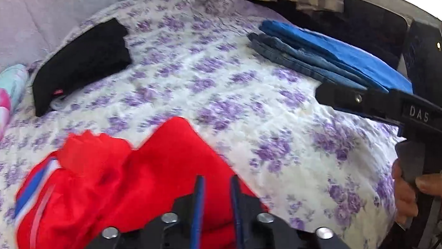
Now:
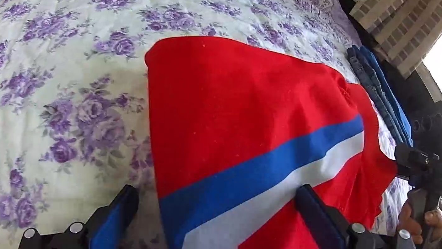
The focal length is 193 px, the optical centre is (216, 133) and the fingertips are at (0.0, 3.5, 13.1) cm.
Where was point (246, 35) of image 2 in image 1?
[111, 117]
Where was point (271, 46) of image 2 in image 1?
[134, 109]
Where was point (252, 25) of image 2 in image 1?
[121, 101]
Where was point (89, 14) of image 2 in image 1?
[31, 158]
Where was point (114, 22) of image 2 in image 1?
[41, 158]
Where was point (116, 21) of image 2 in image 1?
[42, 157]
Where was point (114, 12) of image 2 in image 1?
[41, 149]
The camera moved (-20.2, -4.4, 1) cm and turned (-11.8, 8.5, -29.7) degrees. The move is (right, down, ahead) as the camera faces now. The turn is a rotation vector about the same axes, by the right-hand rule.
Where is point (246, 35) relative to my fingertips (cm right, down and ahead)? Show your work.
Same point in image 1: (111, 117)
Lens distortion: too large to triangulate
Depth ≈ 23.2 cm
Right of the camera ≈ 4.1 cm
Down from the camera ≈ -13.2 cm
Offset = (right, down, depth) - fingertips = (4.1, -13.2, 23.2) - (0.0, 3.5, 13.1) = (4.1, -16.7, 10.1) cm
Between the fingers? no
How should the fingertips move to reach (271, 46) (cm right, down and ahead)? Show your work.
Same point in image 1: (134, 109)
Lens distortion: too large to triangulate
Depth ≈ 24.5 cm
Right of the camera ≈ 7.8 cm
Down from the camera ≈ -12.3 cm
Offset = (right, down, depth) - fingertips = (7.8, -12.3, 24.5) - (0.0, 3.5, 13.1) = (7.8, -15.8, 11.4) cm
Between the fingers? no
